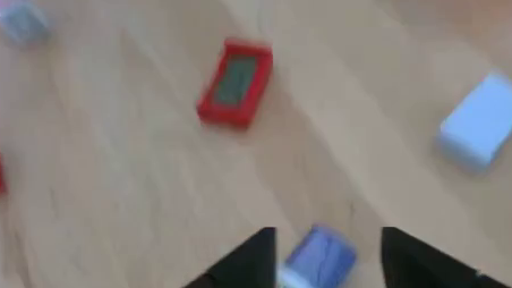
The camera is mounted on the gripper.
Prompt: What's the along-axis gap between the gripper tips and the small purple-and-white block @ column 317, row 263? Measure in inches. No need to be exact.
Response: 2 inches

